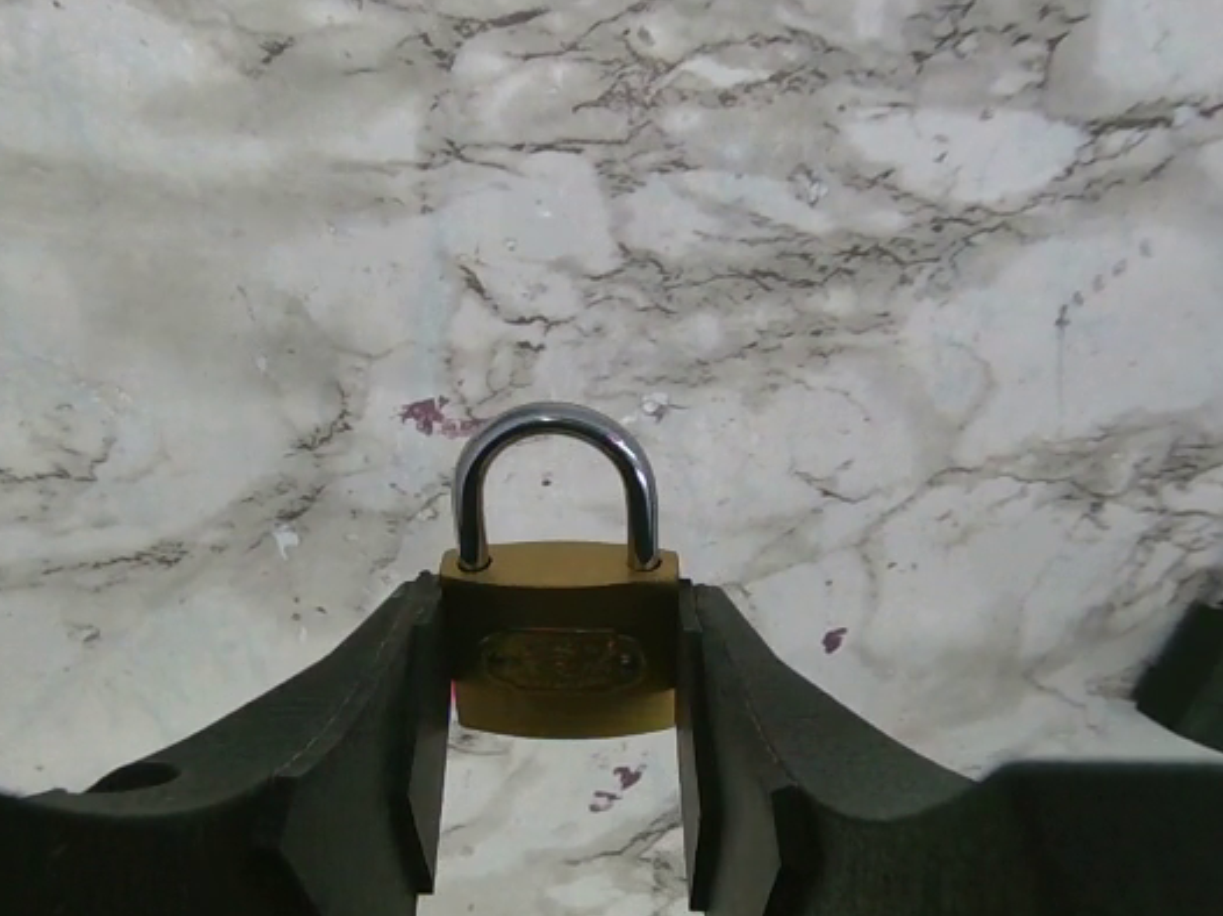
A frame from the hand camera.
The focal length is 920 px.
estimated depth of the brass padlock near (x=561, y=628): 5.5 inches.
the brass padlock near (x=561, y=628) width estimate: 1.5 inches.
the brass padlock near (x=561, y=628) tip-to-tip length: 2.1 inches.
